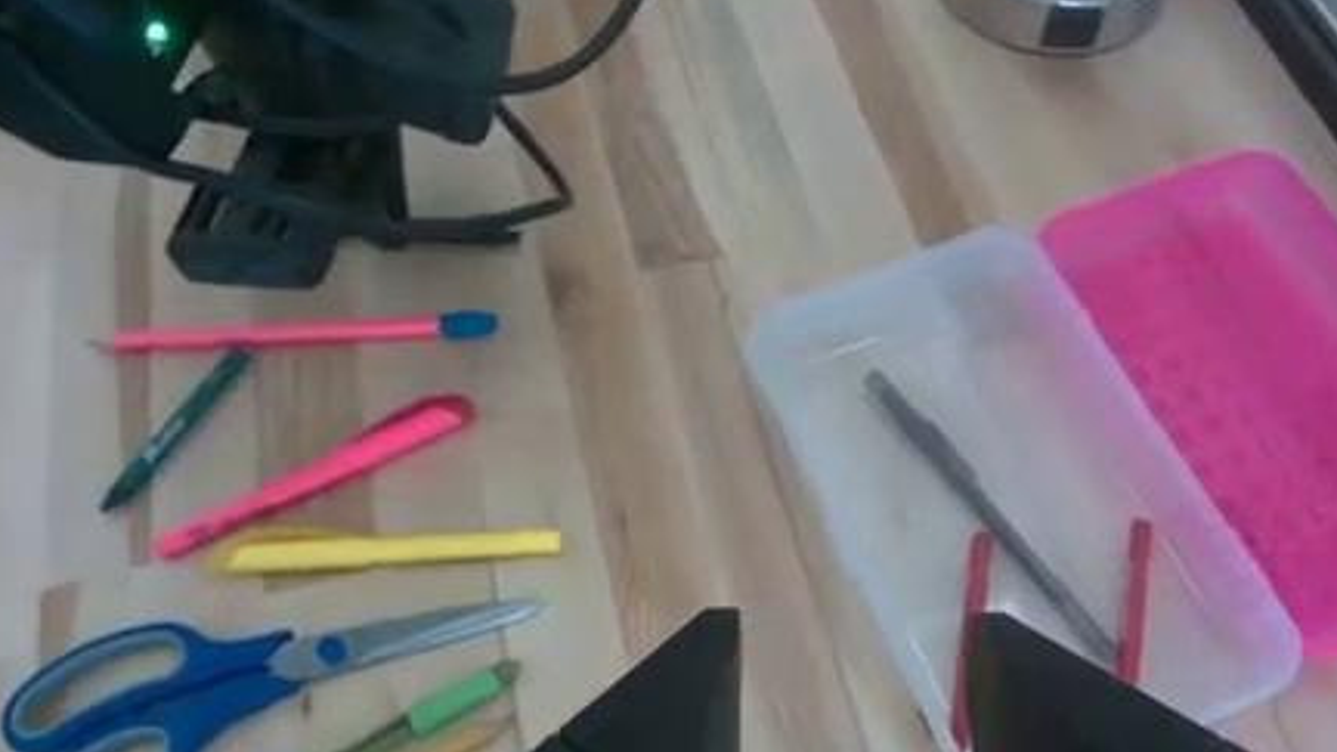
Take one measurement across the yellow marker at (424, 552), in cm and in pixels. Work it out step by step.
True size ≈ 13.3 cm
Opposite edges: (224, 552), (558, 552)
Size in pixels = 558 − 224 = 334 px
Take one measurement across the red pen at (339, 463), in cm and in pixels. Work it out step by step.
True size ≈ 13.7 cm
Opposite edges: (159, 554), (469, 399)
Size in pixels = √((469 − 159)² + (554 − 399)²) = 347 px
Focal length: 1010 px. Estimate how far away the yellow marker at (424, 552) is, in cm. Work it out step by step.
Depth = focal length × true size ÷ size in pixels = 1010 × 13.3 ÷ 334 = 40.2 cm
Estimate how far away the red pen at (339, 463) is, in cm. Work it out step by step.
Depth = focal length × true size ÷ size in pixels = 1010 × 13.7 ÷ 347 = 39.9 cm
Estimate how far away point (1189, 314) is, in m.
0.455
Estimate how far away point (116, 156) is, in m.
0.293
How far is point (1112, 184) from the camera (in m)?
0.495
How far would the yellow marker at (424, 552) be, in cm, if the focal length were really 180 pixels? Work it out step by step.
Depth = focal length × true size ÷ size in pixels = 180 × 13.3 ÷ 334 = 7.2 cm
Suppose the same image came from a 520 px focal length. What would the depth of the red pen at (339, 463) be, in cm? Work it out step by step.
Depth = focal length × true size ÷ size in pixels = 520 × 13.7 ÷ 347 = 20.5 cm
